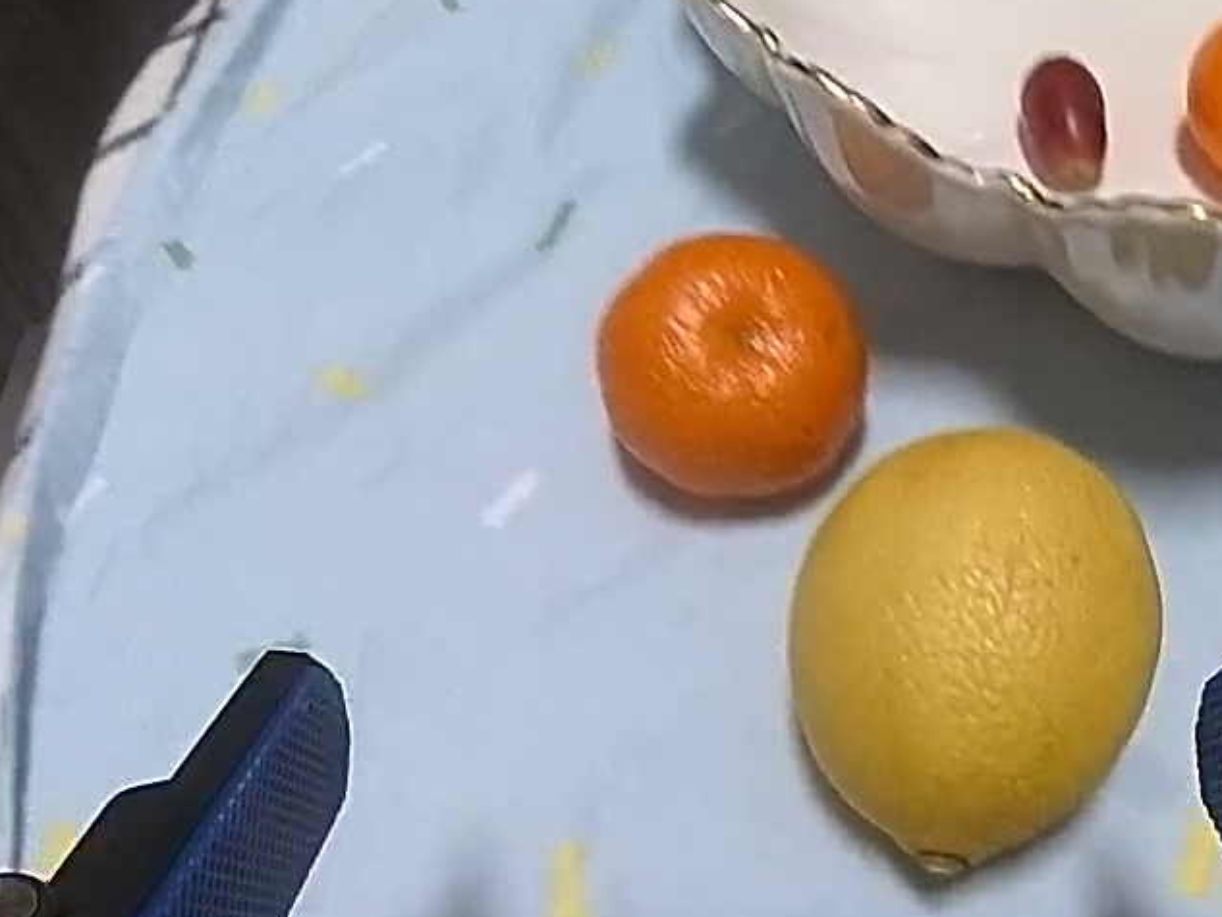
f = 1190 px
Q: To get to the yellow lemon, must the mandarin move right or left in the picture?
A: right
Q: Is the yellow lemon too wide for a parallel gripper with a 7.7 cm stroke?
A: No
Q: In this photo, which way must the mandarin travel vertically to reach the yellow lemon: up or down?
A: down
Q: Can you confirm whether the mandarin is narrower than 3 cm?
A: No
